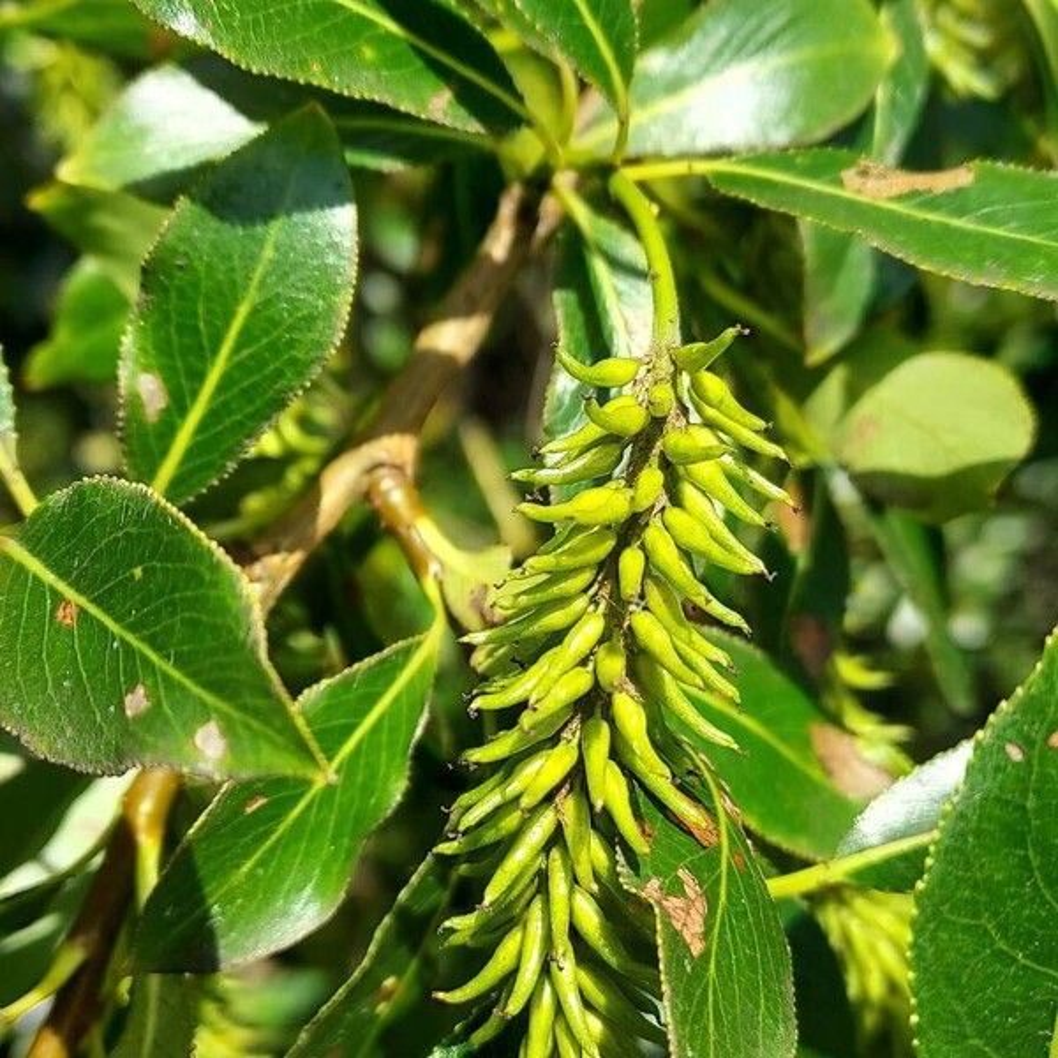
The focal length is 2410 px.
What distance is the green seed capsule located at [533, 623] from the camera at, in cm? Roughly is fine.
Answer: 14 cm
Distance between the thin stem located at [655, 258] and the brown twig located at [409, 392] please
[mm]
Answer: 29 mm
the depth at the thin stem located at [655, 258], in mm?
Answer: 151 mm
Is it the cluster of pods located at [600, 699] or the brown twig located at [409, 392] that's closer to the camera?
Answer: the cluster of pods
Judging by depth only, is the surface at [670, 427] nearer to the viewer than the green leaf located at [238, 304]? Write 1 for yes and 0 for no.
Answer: 1
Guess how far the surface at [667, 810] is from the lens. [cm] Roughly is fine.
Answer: 14 cm
